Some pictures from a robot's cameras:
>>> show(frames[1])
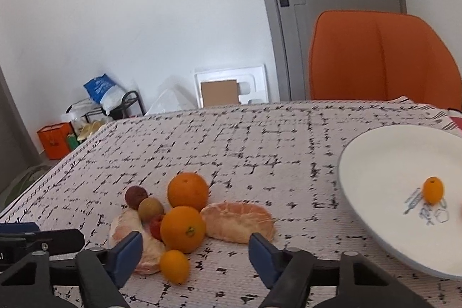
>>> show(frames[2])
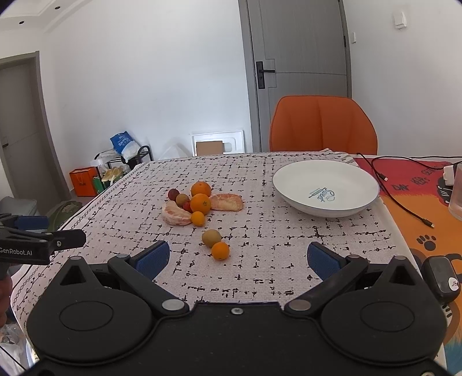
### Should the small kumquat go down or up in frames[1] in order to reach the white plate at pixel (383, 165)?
up

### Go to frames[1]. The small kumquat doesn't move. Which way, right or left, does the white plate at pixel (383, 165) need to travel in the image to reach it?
left

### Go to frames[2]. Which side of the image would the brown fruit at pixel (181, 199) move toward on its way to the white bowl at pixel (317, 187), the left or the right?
right

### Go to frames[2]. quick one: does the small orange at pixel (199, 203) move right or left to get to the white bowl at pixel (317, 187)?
right

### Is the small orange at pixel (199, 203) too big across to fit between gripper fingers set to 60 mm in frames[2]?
Nope.

